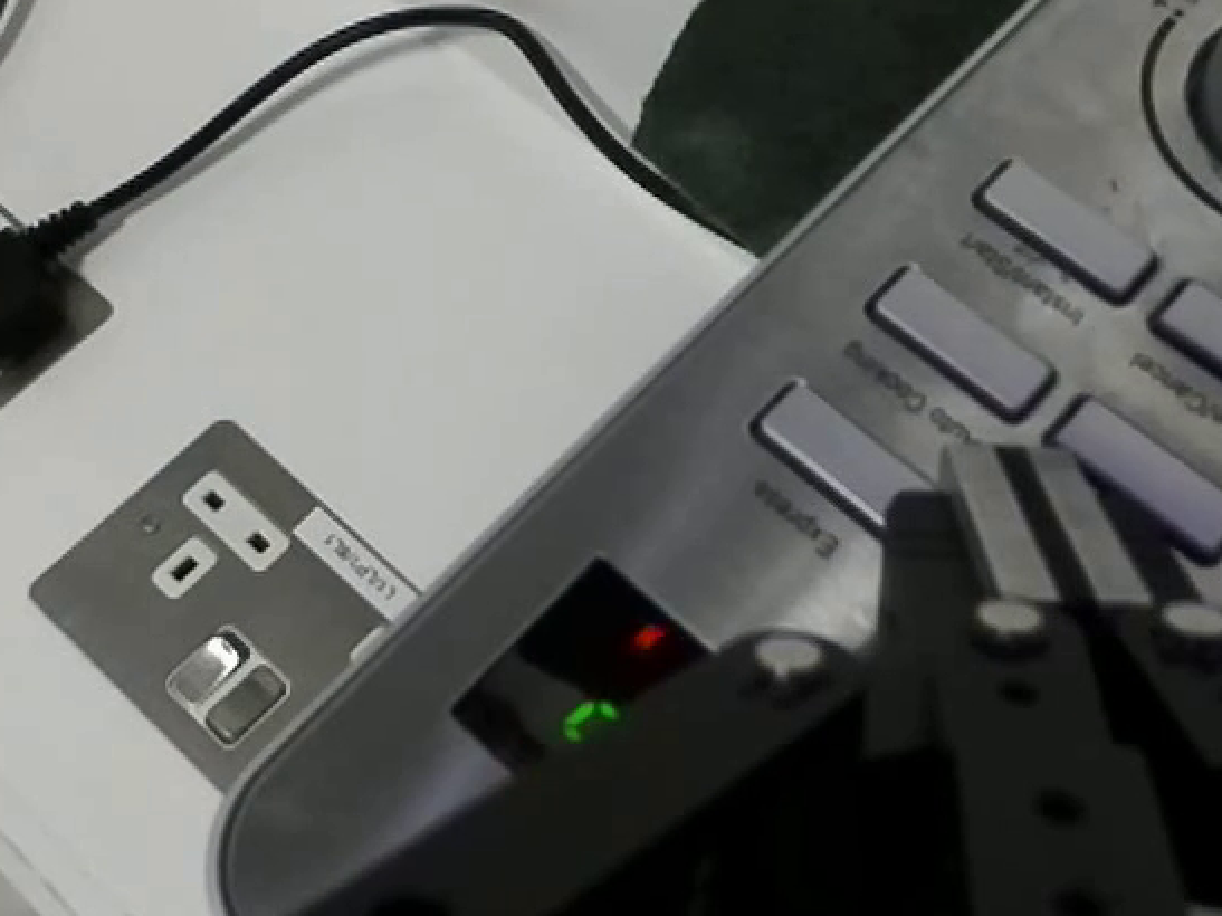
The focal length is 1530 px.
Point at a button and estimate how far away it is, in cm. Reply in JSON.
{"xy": [1055, 222], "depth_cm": 19.3}
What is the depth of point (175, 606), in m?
0.494
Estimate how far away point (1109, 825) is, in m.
0.096
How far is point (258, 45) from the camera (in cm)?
58.9
